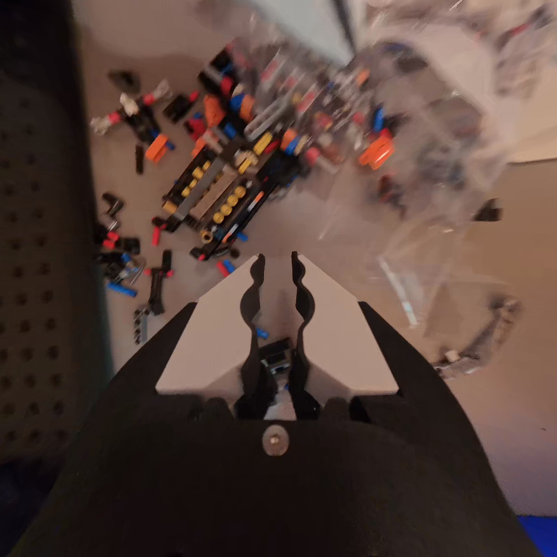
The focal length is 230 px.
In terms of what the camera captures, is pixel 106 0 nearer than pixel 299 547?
No

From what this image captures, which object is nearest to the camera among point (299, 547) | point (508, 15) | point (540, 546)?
point (299, 547)

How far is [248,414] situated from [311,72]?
259 mm

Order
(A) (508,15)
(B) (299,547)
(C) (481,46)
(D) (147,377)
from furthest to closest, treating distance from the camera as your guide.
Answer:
(A) (508,15) → (C) (481,46) → (D) (147,377) → (B) (299,547)

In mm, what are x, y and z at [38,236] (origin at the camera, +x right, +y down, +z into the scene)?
(-184, -32, 179)

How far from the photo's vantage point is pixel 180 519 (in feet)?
0.129

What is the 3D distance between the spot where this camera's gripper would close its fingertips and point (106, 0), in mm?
276

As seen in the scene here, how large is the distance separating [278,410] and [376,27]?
0.848 ft

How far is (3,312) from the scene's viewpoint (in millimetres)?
183

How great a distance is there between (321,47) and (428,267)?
0.168 m

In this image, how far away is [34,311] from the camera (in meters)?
0.180

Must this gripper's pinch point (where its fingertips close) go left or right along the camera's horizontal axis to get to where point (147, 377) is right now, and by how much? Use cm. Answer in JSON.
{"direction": "left", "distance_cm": 3.7}

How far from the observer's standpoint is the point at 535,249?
188mm

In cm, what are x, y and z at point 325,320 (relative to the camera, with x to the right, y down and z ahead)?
(1.7, 1.5, 8.5)

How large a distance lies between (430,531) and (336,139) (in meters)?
0.207

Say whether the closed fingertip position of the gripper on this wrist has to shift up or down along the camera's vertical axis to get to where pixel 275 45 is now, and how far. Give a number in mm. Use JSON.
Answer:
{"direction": "up", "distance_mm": 143}

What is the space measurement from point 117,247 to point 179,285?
6.2 cm

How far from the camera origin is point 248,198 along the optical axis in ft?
0.555

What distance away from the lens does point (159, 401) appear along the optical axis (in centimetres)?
6.0

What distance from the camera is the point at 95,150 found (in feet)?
0.666

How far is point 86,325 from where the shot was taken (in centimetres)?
18.5

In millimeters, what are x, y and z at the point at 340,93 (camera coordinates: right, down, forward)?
(44, -132, 167)

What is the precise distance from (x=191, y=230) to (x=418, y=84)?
0.202 m

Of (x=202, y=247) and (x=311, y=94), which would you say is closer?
(x=311, y=94)

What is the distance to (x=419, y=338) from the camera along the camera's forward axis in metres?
0.191

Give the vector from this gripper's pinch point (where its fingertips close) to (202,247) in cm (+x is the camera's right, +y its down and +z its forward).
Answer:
(-6.4, -1.1, 4.3)

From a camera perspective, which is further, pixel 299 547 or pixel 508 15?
pixel 508 15
